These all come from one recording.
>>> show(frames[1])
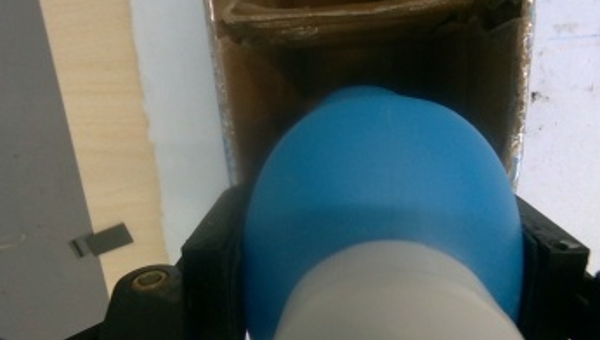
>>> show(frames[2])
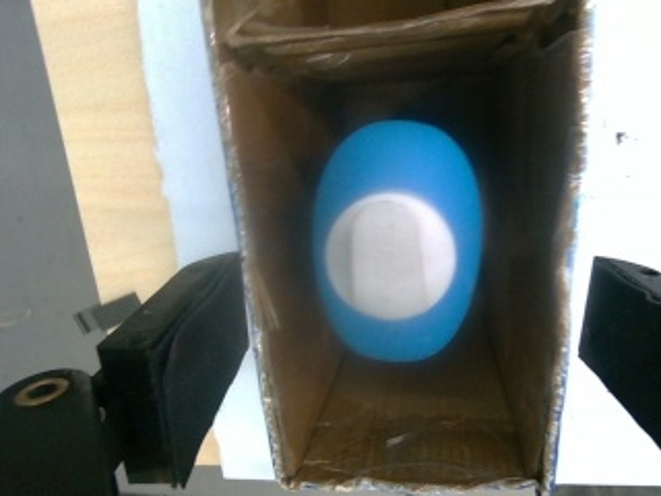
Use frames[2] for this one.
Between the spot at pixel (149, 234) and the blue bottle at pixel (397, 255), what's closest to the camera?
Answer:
the blue bottle at pixel (397, 255)
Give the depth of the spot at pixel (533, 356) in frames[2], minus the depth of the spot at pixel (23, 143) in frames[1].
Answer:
-35.9 in
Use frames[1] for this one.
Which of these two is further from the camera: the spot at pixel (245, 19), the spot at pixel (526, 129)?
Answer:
the spot at pixel (526, 129)
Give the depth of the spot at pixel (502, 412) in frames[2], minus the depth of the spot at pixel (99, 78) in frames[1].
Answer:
-5.5 in
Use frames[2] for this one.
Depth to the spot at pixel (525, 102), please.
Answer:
6.4 in
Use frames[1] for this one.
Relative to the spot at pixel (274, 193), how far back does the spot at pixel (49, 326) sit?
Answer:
44.4 in
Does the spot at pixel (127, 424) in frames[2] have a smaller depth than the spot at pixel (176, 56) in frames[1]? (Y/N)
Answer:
Y
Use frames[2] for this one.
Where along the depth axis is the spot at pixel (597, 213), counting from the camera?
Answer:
10.8 in
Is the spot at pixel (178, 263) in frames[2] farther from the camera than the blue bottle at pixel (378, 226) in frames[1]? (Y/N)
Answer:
Y
